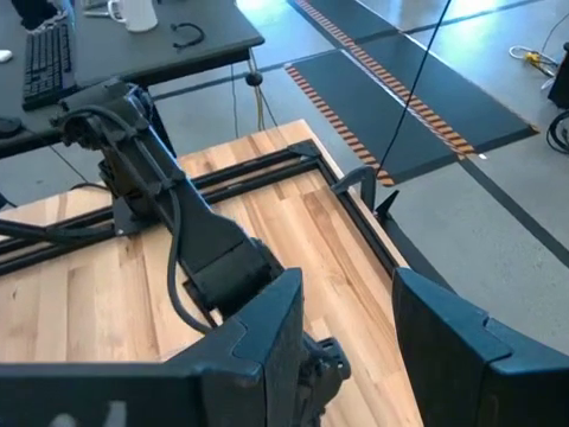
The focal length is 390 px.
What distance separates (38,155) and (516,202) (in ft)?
8.96

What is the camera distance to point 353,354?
57.0 centimetres

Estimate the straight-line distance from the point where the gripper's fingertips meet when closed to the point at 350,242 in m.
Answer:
0.61

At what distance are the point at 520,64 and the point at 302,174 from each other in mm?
2641

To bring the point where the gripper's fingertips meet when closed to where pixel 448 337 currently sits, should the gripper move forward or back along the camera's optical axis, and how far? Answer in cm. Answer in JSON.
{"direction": "back", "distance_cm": 3.8}

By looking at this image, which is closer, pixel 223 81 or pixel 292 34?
pixel 223 81

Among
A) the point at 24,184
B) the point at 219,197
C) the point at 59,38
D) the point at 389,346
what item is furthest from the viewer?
the point at 24,184

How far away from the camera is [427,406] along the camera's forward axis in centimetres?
8.1

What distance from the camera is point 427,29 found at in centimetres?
321.8

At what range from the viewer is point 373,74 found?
2.79 meters

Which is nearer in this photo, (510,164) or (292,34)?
(510,164)

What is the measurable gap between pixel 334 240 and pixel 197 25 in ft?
2.49

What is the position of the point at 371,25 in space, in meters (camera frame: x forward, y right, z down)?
(3.352, 0.769, -1.650)

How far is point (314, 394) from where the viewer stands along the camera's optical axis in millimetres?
339

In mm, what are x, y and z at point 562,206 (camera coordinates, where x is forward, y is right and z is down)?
(1753, 1339, -32)

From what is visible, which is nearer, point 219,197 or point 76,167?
point 219,197

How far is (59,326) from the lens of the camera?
67.1 centimetres

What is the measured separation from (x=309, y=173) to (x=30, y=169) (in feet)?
7.25

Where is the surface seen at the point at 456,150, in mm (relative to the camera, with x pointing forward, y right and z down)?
(2118, 977, -359)

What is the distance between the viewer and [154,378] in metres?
0.04

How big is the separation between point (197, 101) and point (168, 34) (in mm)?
1707

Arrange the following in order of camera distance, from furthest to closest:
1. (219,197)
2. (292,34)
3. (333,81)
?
(292,34)
(333,81)
(219,197)

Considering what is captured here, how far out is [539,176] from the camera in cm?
190.2

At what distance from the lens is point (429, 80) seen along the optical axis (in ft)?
8.71

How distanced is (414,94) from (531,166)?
930 millimetres

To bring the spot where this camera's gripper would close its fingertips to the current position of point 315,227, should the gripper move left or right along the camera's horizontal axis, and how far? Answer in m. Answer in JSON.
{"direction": "right", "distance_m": 0.042}

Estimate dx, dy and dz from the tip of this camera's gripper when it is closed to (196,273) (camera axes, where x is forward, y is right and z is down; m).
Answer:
(0.233, -0.095, 0.032)
